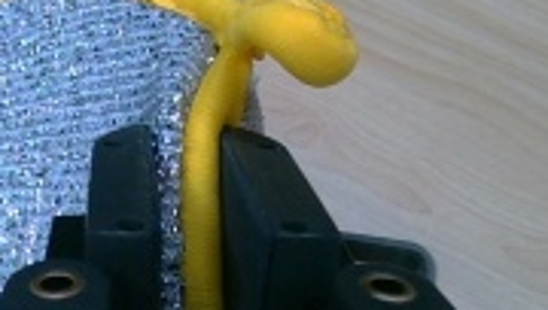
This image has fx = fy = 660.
What's the distance to the spot at pixel column 330, row 147 from the camera position? Answer in inches.
Answer: Seen from the camera, the spot at pixel column 330, row 147 lies at a depth of 11.4 in.
From where this photo was taken, how far away is the spot at pixel column 53, row 183? Answer in inches.
Answer: The camera sees the spot at pixel column 53, row 183 at a depth of 3.7 in.
Depth reading at the spot at pixel column 500, row 41? Answer in inches.
Answer: The z-distance from the camera to the spot at pixel column 500, row 41 is 12.7 in.
